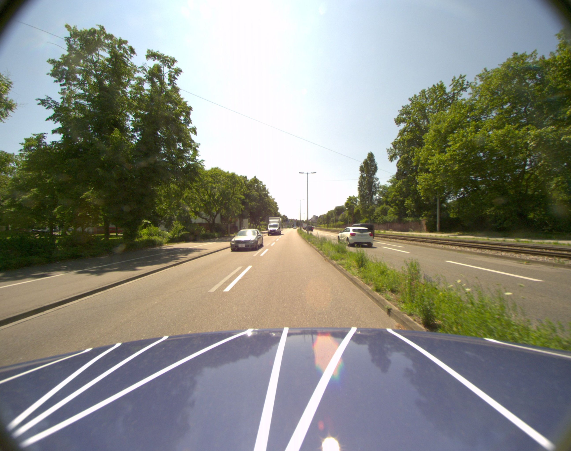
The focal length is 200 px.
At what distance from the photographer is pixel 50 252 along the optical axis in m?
8.38

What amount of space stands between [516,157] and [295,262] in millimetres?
24529

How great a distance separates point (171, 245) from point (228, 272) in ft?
39.2

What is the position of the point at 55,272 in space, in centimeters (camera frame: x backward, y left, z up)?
(-735, 847, -162)

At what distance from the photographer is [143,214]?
13812 millimetres

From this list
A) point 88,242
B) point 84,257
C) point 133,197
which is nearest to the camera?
point 84,257

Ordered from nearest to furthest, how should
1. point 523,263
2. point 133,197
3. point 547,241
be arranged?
point 523,263, point 133,197, point 547,241

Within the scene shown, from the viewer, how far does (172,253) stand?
12371 mm

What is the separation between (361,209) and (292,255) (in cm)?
5718

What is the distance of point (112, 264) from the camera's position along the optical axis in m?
8.84

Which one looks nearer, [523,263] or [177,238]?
[523,263]

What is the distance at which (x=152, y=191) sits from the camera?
14.0m

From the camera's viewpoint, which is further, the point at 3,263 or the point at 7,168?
the point at 7,168

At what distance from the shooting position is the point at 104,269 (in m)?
7.66

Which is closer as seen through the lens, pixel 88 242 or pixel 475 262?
pixel 475 262

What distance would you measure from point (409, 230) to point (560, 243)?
24.3 metres

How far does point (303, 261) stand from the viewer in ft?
29.8

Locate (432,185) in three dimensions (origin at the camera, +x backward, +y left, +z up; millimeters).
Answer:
(-27342, -19853, 5740)

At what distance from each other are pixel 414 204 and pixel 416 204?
14.3 inches

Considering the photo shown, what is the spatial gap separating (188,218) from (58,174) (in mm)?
12385

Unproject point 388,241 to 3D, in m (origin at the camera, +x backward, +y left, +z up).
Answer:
(-20.16, -10.25, -1.42)

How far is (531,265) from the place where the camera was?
835cm

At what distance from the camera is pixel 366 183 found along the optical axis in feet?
196
